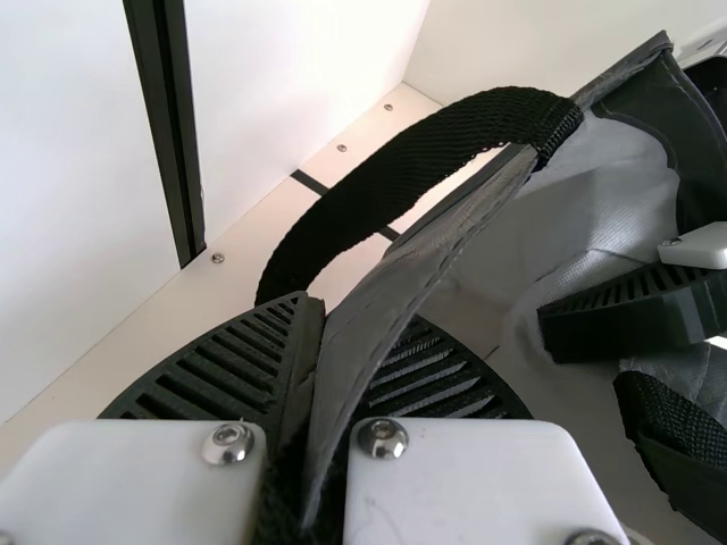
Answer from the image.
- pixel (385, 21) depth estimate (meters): 0.551
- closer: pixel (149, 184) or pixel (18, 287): pixel (18, 287)
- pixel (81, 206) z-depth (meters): 0.312
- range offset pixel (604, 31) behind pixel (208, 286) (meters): 0.078
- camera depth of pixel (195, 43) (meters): 0.312
